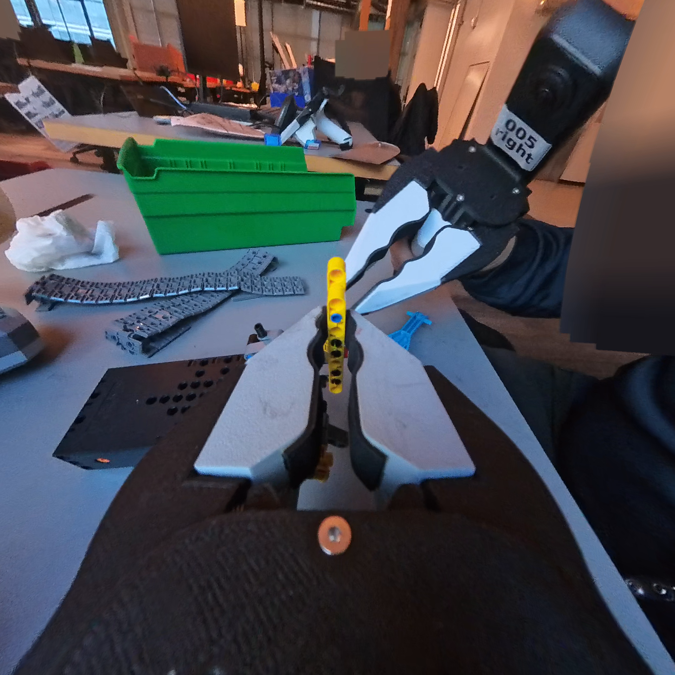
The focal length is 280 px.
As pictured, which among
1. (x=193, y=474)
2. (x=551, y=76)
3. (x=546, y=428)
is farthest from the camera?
(x=546, y=428)

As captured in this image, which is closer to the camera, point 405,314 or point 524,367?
point 405,314

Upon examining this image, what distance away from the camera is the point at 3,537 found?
0.139 metres

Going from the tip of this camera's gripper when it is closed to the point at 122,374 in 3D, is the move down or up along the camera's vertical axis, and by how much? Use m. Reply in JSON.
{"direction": "down", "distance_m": 0.039}

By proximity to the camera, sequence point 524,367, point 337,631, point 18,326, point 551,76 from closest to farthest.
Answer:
1. point 337,631
2. point 551,76
3. point 18,326
4. point 524,367

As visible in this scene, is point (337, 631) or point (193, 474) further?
point (193, 474)

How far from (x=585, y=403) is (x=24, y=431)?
19.11 inches

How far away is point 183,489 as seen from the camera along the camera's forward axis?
2.37 inches

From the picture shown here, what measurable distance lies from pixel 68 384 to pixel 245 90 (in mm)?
5862

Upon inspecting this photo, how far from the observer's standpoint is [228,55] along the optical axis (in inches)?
46.74

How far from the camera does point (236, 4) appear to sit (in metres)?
4.538

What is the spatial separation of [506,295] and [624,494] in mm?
195

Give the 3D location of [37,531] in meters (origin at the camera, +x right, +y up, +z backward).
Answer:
(-0.150, -0.097, -0.142)

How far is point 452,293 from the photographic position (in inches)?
69.22

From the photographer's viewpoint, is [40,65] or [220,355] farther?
[40,65]

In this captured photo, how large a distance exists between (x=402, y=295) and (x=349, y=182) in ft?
0.966

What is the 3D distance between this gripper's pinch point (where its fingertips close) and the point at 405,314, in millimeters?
193

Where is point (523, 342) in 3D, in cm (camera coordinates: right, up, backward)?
(95.9, -2.4, -146.2)

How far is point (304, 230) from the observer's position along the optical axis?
0.432 meters

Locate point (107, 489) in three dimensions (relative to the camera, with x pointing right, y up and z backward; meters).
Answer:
(-0.130, -0.085, -0.159)

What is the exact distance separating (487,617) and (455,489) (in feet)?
0.070

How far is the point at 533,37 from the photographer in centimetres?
390.6

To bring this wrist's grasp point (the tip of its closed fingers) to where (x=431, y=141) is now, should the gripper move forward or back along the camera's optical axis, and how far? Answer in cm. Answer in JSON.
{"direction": "forward", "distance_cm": 258.3}

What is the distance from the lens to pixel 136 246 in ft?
1.254

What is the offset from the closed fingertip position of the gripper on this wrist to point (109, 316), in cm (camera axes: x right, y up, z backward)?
(-21.7, 0.5, -11.7)

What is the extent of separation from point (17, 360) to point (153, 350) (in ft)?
0.260

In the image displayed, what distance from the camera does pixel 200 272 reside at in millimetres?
318
